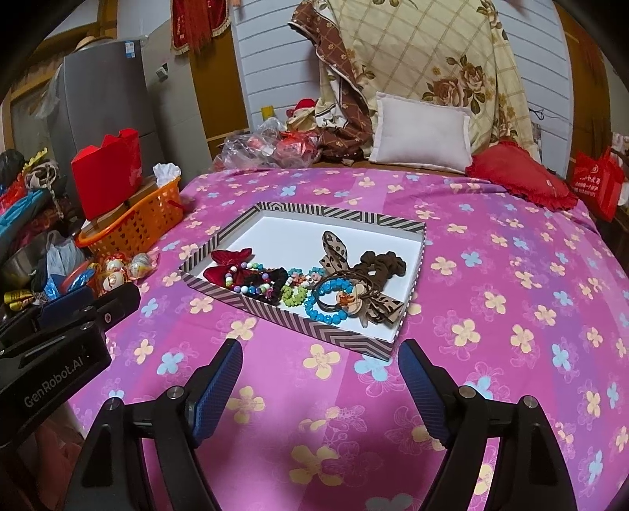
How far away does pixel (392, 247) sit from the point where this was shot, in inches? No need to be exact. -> approx. 14 in
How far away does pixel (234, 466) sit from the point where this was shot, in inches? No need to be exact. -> approx. 6 in
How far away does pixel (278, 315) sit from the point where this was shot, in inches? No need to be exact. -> approx. 10 in
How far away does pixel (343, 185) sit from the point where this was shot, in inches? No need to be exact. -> approx. 24 in
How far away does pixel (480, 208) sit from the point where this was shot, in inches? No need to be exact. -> approx. 18 in
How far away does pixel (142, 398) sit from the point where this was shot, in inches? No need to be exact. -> approx. 8 in
